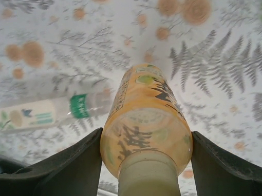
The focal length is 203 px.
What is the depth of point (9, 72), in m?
0.39
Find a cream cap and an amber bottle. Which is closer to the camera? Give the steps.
Cream cap: pixel (148, 191), depth ≈ 9.4 cm
Amber bottle: pixel (146, 114), depth ≈ 12.2 cm
Depths: 9.4 < 12.2
Closer: cream cap
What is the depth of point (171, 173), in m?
0.10
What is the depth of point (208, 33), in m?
0.29
